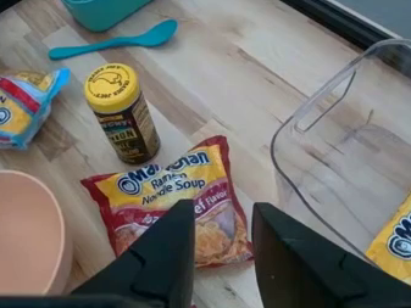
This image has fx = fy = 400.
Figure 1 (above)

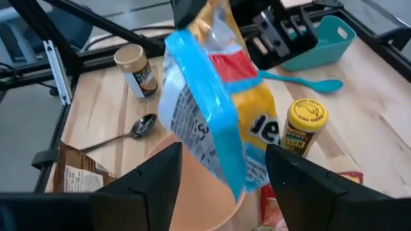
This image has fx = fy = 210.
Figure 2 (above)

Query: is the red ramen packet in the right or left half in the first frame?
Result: left
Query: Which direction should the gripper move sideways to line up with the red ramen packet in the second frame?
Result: right
